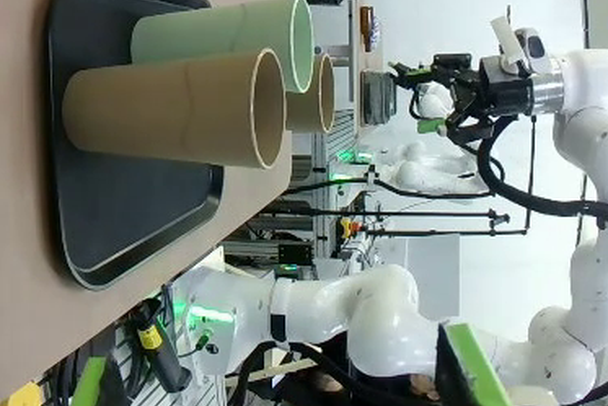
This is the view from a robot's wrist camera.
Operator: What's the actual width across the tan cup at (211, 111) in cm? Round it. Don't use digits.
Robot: seven centimetres
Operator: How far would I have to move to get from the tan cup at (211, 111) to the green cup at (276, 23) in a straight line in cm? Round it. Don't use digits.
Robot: thirteen centimetres
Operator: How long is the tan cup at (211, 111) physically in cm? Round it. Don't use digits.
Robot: seventeen centimetres
